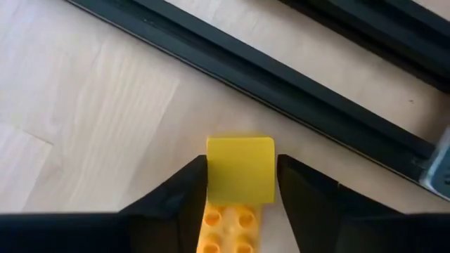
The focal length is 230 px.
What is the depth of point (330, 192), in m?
0.07
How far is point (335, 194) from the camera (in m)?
0.07
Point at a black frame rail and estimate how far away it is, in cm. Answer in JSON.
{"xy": [149, 18], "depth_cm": 11.2}
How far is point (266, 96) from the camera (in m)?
0.11
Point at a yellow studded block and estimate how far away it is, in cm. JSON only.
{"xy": [232, 221], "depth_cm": 11.0}
